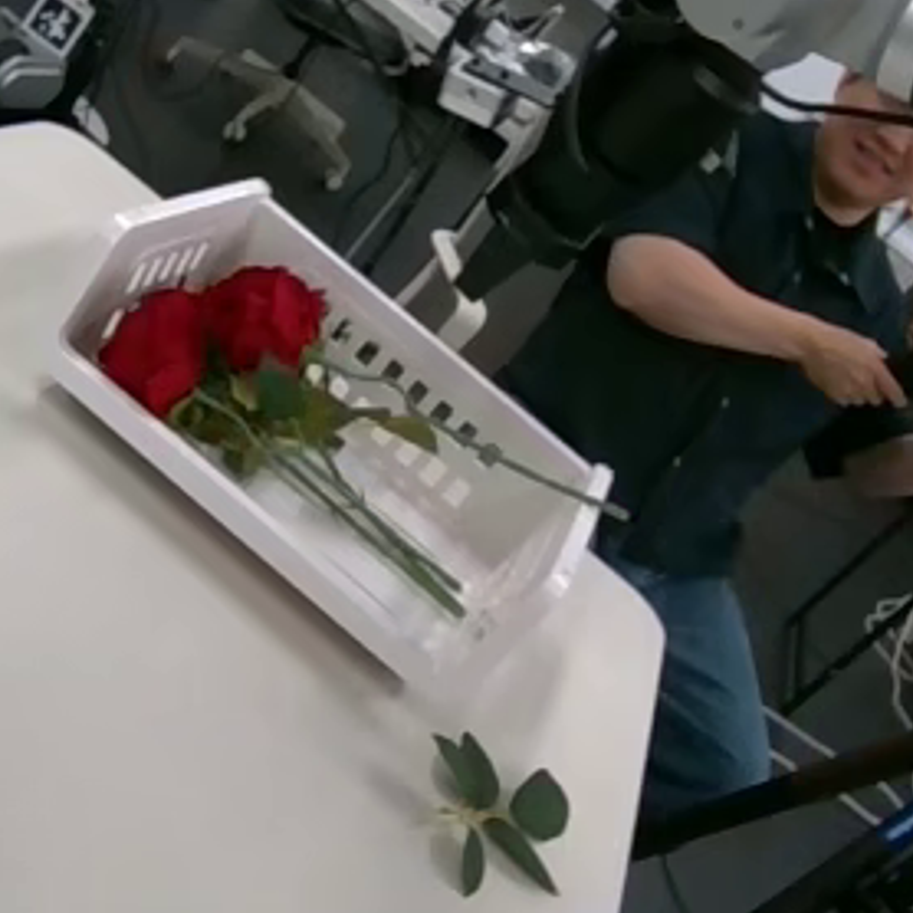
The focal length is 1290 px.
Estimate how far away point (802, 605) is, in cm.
375.7
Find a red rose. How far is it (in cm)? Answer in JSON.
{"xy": [159, 349], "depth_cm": 83.0}
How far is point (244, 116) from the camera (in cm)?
376.4
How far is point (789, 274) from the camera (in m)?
1.377
